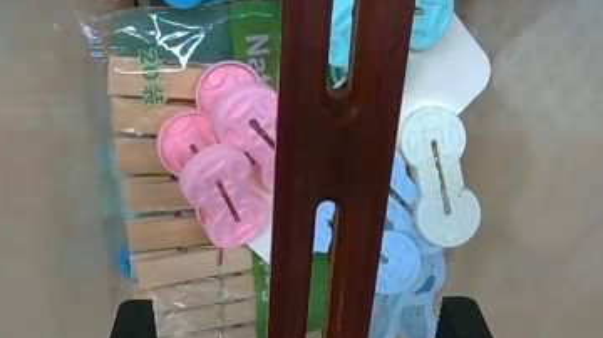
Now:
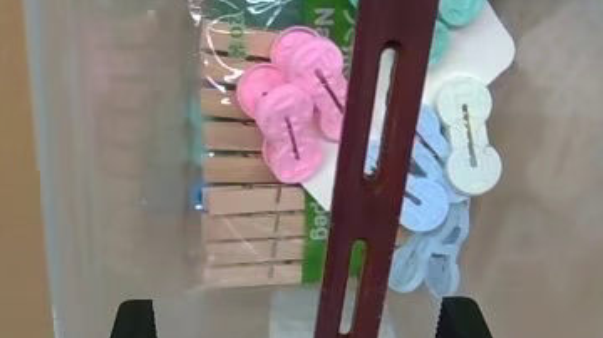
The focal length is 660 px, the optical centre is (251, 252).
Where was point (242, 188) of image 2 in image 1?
[176, 252]
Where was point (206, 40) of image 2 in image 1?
[115, 84]
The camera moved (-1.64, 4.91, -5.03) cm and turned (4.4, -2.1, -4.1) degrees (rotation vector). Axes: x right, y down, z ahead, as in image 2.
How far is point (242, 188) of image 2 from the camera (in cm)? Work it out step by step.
Same point in image 1: (176, 252)
Lens distortion: small
Without the rotation = (176, 252) rotated by (-4.4, 2.1, 4.1) degrees = (199, 298)
Disparity in y = 298 − 188 = 110 px
Pixels from centre = 298 − 252 = 46 px
Depth = (focal length × move down − pixels from centre × move ahead) / disparity = (660 × 4.91 − 46 × (-5.03)) / 110 = (3240.6 − (-231.38)) / 110 = 3471.98 / 110 = 31.6 cm
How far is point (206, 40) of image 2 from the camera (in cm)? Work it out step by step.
Same point in image 1: (115, 84)
Lens distortion: small
Without the rotation = (115, 84) rotated by (-4.4, 2.1, 4.1) degrees = (152, 130)
Disparity in y = 130 − 40 = 90 px
Pixels from centre = 130 − 252 = -122 px
Depth = (focal length × move down − pixels from centre × move ahead) / disparity = (660 × 4.91 − (-122) × (-5.03)) / 90 = (3240.6 − 613.66) / 90 = 2626.94 / 90 = 29.2 cm
